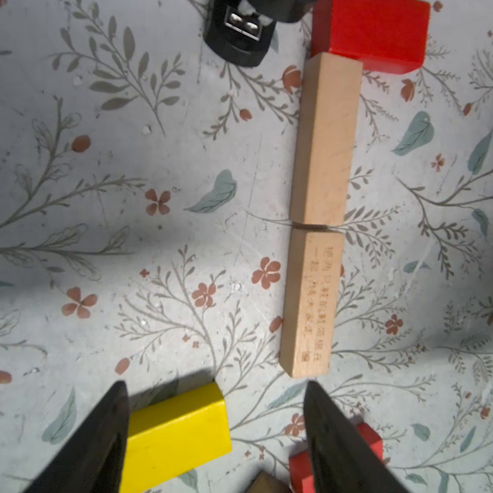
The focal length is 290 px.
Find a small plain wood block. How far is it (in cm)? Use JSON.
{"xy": [316, 247], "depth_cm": 14.9}
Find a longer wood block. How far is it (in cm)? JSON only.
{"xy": [331, 72], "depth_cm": 13.7}
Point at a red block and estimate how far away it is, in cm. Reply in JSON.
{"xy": [369, 24], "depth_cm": 13.8}
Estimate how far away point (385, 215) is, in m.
0.18
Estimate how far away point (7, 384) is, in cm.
12.5
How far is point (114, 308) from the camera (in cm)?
13.5
